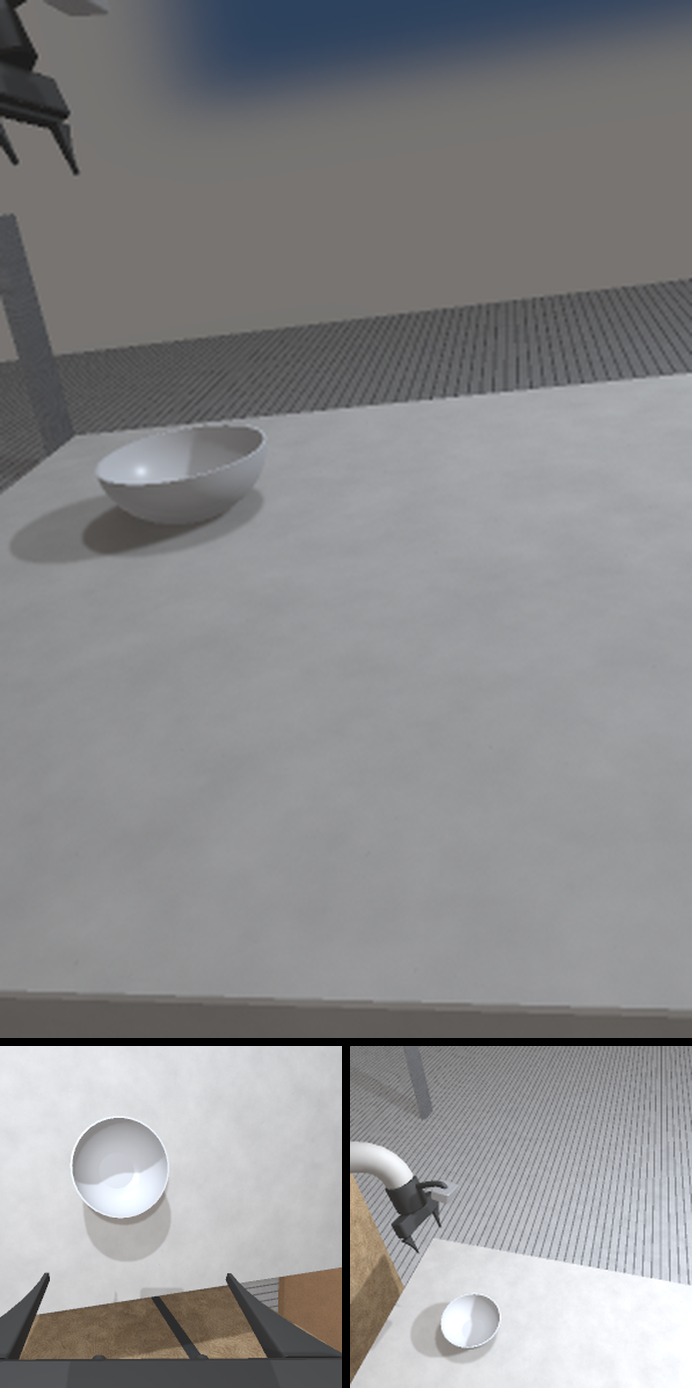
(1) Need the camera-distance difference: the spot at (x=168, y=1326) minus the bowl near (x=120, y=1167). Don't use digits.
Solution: thirty-seven centimetres
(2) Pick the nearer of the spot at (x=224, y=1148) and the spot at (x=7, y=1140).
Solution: the spot at (x=7, y=1140)
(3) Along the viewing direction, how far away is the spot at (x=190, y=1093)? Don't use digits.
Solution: forty-eight centimetres
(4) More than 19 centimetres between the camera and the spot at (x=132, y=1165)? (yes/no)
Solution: yes
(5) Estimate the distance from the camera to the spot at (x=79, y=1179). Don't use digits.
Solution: thirty-nine centimetres
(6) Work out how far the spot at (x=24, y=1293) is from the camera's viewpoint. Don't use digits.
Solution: forty centimetres
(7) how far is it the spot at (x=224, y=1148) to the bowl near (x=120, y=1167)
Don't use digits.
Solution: twenty-three centimetres
